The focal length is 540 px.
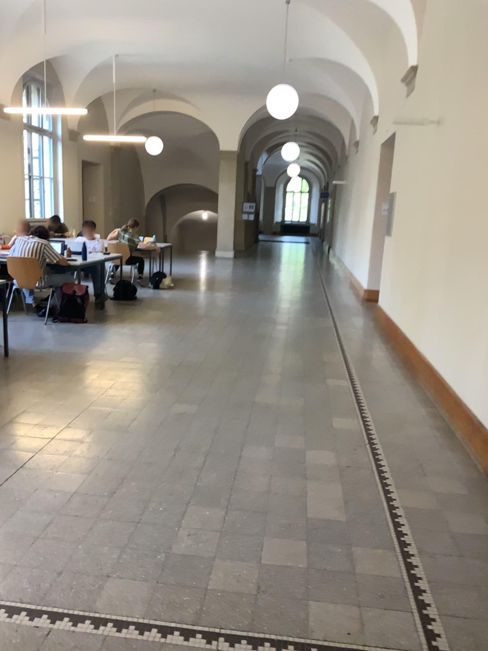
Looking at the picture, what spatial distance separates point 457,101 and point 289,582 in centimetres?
385

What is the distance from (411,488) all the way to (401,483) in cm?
7

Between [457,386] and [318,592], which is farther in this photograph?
[457,386]

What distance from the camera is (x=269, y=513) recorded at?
8.92 feet

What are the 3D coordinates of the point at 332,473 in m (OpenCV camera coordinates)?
(0.53, 0.91, 3.19)

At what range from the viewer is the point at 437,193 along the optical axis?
4758mm

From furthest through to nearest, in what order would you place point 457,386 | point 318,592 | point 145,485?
point 457,386 > point 145,485 > point 318,592

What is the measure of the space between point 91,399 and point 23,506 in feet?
4.95

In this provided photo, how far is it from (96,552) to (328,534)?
1058 mm

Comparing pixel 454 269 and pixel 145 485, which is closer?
pixel 145 485

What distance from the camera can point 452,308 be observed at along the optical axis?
173 inches

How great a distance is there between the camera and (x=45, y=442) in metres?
3.38

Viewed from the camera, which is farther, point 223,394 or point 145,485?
point 223,394

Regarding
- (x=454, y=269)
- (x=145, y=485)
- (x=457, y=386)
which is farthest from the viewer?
(x=454, y=269)

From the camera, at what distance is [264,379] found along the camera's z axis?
4785 mm

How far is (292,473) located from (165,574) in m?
1.13

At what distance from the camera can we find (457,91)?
171 inches

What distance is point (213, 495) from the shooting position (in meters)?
2.86

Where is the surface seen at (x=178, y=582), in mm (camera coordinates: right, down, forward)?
(-261, 1058, 2174)

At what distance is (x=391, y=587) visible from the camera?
221cm

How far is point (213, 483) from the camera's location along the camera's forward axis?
299 centimetres

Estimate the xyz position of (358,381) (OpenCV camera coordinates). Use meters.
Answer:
(1.03, 0.56, 4.84)

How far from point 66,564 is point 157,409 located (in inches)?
70.4
